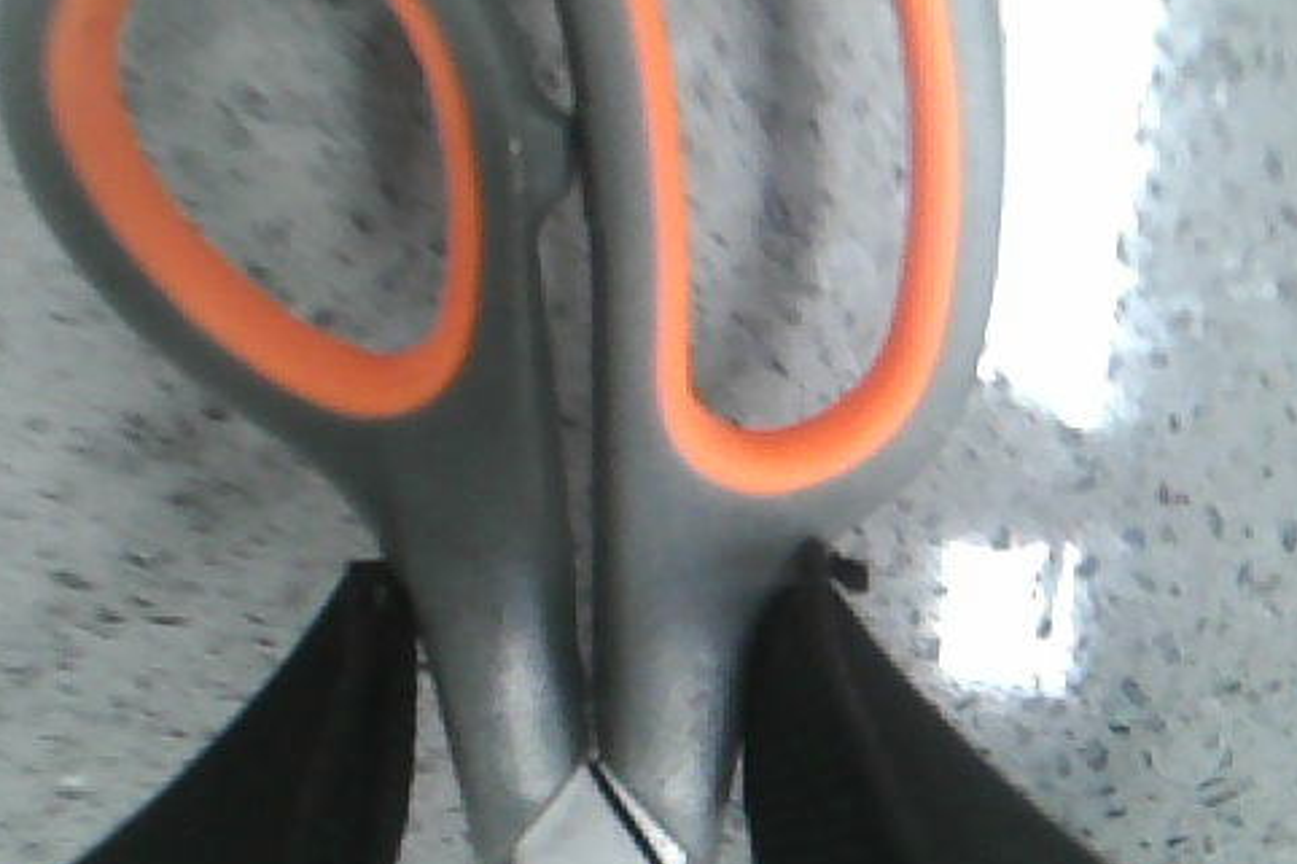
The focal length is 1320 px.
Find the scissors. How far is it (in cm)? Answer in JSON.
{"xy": [596, 773], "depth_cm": 10.8}
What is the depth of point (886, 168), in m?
0.153
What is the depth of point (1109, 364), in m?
0.154
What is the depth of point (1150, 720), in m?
0.159
